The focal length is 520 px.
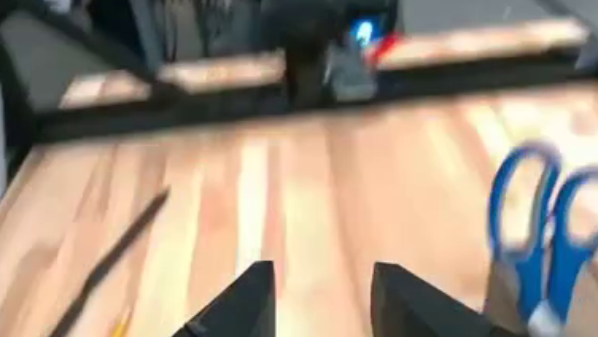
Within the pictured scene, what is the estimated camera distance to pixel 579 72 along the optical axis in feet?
2.113

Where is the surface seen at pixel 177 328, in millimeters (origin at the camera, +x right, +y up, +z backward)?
(-97, -128, -404)

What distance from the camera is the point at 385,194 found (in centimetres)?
51.2

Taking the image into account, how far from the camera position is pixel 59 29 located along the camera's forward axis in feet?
1.864

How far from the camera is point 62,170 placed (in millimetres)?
599

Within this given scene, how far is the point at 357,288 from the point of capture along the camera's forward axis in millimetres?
420

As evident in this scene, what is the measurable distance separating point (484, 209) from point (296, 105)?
0.864 feet

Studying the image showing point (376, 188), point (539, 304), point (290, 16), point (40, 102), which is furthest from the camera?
point (40, 102)

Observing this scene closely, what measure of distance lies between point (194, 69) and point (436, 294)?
0.733m

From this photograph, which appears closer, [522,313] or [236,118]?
[522,313]

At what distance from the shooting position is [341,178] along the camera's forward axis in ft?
1.772

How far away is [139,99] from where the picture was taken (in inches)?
26.83

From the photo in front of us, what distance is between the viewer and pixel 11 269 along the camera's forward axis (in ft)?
1.548

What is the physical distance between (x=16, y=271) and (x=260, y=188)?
247 mm

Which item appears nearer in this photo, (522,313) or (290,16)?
(522,313)

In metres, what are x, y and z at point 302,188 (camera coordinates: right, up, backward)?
(0.004, -0.021, -0.534)

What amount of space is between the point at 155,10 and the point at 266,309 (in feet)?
5.618

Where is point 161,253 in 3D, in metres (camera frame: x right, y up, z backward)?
(-0.128, -0.079, -0.473)

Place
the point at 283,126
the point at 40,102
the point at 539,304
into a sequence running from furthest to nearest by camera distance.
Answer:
the point at 40,102, the point at 283,126, the point at 539,304

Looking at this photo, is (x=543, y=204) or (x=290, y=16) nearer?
(x=543, y=204)

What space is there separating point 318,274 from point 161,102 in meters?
0.345

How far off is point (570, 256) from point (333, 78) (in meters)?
0.407

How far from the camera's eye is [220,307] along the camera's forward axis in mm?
81
